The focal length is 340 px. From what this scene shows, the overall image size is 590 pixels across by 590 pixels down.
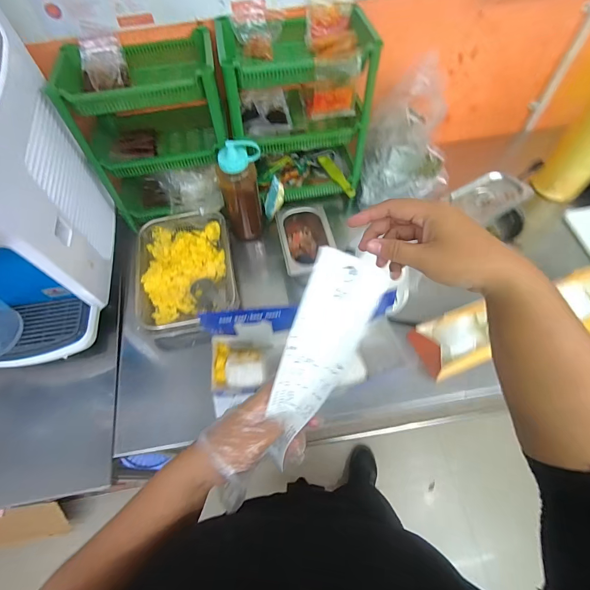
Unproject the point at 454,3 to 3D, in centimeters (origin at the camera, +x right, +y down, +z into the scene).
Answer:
(32.4, -59.2, 72.5)

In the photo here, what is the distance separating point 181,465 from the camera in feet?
1.117

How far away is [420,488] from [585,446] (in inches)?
55.40

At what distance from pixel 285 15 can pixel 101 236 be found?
594 millimetres

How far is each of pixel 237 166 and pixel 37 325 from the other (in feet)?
1.661

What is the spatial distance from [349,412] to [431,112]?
2.282 feet

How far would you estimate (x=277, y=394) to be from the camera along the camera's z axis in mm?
369

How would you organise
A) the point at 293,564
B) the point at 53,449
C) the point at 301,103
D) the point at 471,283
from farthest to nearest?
the point at 53,449
the point at 301,103
the point at 293,564
the point at 471,283

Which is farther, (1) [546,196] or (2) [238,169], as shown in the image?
(1) [546,196]

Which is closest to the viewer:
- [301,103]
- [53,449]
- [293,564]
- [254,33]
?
[293,564]

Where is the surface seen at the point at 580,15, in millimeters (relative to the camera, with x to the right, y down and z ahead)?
(645, -631, 812)

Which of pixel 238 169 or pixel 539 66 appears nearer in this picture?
pixel 238 169

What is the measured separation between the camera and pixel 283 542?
0.465 m

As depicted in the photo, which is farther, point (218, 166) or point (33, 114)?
point (218, 166)

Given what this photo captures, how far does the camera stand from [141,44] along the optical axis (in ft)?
2.285

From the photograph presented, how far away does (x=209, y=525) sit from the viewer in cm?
43.5

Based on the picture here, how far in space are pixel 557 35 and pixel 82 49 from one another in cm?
106.3

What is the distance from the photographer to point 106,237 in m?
0.764

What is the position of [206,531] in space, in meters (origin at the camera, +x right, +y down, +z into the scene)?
(-0.117, 0.314, 0.432)

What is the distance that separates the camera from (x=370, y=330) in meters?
0.684

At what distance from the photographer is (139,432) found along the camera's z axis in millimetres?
1009

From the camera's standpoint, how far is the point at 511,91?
94.6cm

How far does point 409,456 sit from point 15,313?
1551 mm
